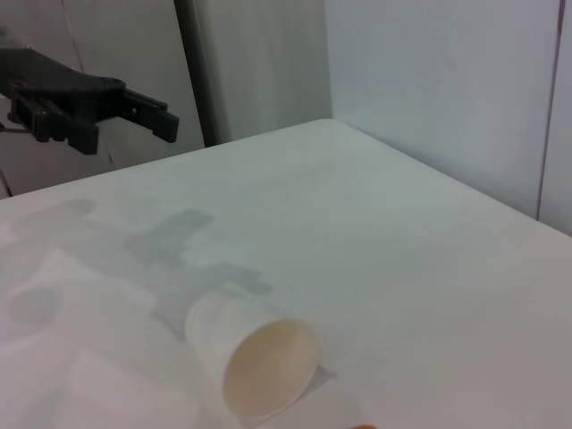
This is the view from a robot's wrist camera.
| depth of the point at (101, 329) (centimetres) | 46.7 |
| the point at (463, 171) observed depth (centimetres) | 64.3 |
| the point at (11, 320) range from camera (centimetres) | 49.1 |
| the point at (457, 121) distance from lens (centimetres) | 62.5 |
| the point at (229, 268) camera depth (centimetres) | 53.3 |
| range the point at (463, 171) to the point at (347, 197) (centimetres) | 14.0 |
| the point at (231, 13) camera depth (centimetres) | 157.4 |
